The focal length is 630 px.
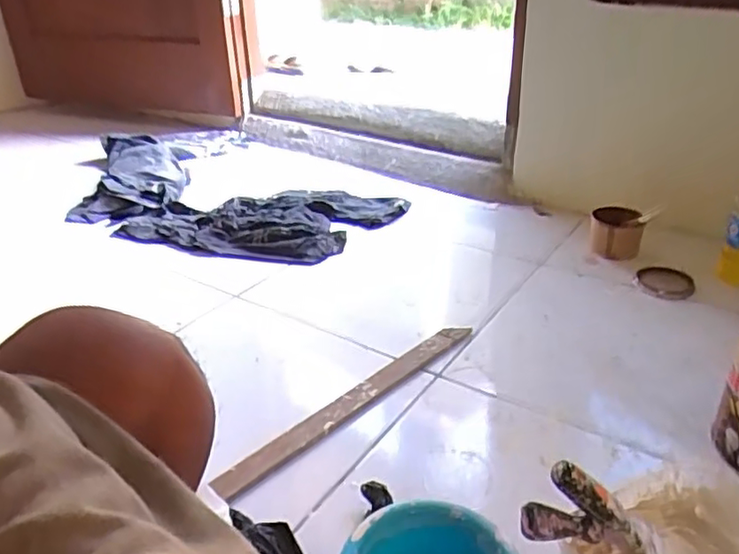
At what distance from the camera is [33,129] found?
7.183ft

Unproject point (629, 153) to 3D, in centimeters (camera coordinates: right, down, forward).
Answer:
(58.6, -27.8, 141.1)

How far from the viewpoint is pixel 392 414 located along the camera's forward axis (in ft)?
2.718

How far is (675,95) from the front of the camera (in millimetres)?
1386

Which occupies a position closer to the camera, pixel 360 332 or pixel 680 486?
pixel 680 486

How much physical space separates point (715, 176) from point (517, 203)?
0.437 meters

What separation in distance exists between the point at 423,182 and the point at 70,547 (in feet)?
4.748

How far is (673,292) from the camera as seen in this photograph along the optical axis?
1.111 m

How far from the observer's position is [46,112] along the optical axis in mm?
2258

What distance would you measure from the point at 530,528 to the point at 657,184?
1.096 meters

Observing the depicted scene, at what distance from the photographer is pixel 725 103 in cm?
138.9

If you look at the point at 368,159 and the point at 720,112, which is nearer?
the point at 720,112

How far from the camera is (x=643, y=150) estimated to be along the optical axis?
4.609 ft

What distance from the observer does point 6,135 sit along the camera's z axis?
219.6 centimetres

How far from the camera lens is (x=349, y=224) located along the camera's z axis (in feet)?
4.552

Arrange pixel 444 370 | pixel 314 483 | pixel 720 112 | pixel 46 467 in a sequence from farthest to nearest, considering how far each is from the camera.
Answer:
1. pixel 720 112
2. pixel 444 370
3. pixel 314 483
4. pixel 46 467

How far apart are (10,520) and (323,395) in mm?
710

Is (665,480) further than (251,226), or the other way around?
(251,226)

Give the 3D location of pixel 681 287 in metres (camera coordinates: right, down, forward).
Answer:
(0.561, 0.018, 1.126)

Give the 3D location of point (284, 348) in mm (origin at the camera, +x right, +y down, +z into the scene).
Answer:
(-127, 107, 939)

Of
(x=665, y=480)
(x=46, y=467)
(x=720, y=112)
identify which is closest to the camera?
(x=46, y=467)

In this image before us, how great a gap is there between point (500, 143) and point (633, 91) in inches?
12.56

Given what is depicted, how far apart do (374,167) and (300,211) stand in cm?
43.0
